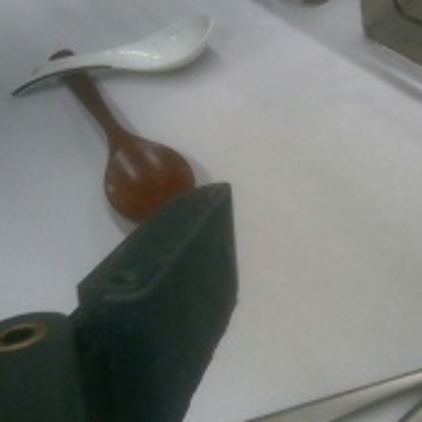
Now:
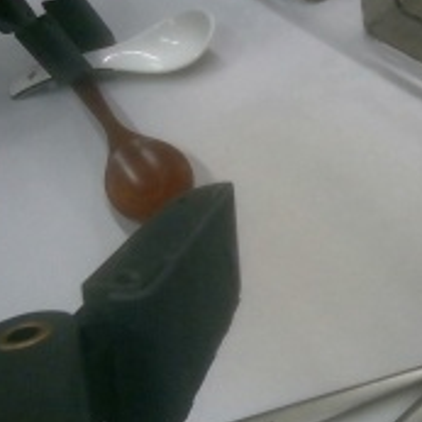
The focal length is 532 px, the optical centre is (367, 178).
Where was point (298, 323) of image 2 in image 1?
[298, 326]
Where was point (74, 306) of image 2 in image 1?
[70, 307]
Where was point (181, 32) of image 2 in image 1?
[180, 31]
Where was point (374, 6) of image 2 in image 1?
[373, 8]
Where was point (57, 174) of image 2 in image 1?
[57, 177]
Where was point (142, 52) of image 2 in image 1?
[140, 52]
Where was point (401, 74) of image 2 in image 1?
[400, 76]
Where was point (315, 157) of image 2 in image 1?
[315, 160]
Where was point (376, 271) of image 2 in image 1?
[376, 275]
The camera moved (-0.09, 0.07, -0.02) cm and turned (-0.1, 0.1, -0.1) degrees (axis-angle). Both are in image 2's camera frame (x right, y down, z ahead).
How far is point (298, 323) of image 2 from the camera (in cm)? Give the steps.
Match in image 1: (298, 326)
Lens distortion: small
Without the rotation = (298, 326) rotated by (0.1, -0.1, 0.1) degrees = (297, 325)
Disparity in y = 325 - 323 = 2 px, too small to triangulate
Depth: about 22.3 cm
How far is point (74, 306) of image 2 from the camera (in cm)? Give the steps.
Match in image 1: (70, 307)
Lens distortion: small
Without the rotation = (70, 307) rotated by (0.1, -0.1, 0.1) degrees = (69, 306)
Disparity in x = 69 - 74 = -5 px, too small to triangulate
Depth: about 23.4 cm
